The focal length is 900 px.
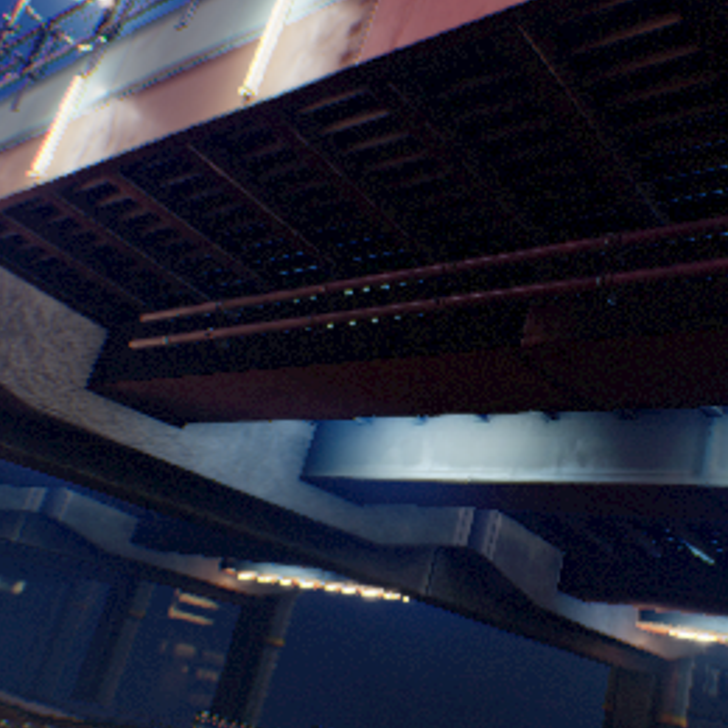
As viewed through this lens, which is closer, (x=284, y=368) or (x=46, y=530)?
(x=284, y=368)

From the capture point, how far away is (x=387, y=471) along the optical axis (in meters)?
19.8

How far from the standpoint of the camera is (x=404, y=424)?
20.1m

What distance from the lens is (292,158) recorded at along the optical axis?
39.5 ft

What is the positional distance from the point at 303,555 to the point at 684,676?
19853 millimetres

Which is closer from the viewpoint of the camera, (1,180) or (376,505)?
(1,180)

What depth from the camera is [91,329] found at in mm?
18767

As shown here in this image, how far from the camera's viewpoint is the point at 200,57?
12264 millimetres

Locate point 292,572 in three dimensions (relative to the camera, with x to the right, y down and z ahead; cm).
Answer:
(-321, 1057, 4662)

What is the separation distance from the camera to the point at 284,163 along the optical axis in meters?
12.2

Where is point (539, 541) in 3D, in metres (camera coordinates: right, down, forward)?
(5.70, 5.68, 27.95)

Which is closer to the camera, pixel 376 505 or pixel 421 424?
pixel 421 424

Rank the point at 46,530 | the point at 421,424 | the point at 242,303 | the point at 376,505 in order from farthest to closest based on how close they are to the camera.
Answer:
the point at 46,530
the point at 376,505
the point at 421,424
the point at 242,303

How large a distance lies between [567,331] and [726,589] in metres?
17.4

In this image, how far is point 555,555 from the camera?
28.5m

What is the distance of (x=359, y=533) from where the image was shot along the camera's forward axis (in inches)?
904

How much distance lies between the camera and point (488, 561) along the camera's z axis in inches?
1035

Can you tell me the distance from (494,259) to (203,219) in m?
4.93

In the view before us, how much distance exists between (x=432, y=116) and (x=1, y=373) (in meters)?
10.8

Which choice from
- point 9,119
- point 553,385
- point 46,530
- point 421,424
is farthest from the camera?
point 46,530

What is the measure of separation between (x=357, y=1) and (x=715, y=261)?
187 inches

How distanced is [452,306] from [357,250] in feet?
8.07

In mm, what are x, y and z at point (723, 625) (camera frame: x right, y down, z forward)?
(12562, 9137, 29218)
